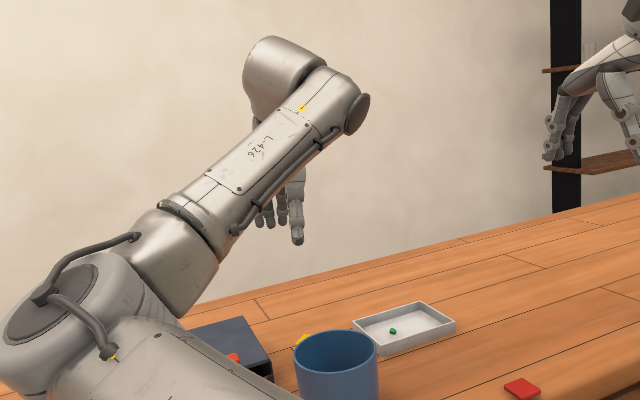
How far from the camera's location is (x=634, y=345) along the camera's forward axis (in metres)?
0.681

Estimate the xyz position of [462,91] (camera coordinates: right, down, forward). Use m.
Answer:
(0.784, -0.597, 2.596)

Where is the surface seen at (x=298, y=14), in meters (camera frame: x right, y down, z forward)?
(-0.100, -0.859, 2.185)

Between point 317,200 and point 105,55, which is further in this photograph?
point 317,200

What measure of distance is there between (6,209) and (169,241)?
1.873m

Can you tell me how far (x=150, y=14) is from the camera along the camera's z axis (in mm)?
1950

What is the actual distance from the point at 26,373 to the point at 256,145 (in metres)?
0.254

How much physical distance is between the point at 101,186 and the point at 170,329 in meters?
1.899

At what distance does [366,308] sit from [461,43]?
2.070m

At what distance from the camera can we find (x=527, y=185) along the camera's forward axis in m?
2.879

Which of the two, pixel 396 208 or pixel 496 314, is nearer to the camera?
pixel 496 314

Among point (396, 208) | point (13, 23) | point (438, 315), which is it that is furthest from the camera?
point (396, 208)

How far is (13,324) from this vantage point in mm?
301

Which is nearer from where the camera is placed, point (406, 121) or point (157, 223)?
point (157, 223)

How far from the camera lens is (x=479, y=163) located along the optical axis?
271.4 cm

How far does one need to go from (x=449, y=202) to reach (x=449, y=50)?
0.829 m

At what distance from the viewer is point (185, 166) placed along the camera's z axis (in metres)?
2.093

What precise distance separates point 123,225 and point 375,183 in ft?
4.052

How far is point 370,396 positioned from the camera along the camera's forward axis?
55.9 cm

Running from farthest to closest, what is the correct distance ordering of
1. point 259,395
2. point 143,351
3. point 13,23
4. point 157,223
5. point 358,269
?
point 13,23, point 358,269, point 157,223, point 143,351, point 259,395

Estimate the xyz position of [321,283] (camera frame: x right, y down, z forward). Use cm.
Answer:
(0.3, 18.5, 104.6)

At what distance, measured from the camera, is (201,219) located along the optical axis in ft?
1.257

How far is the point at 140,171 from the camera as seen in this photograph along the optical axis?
2.025 metres
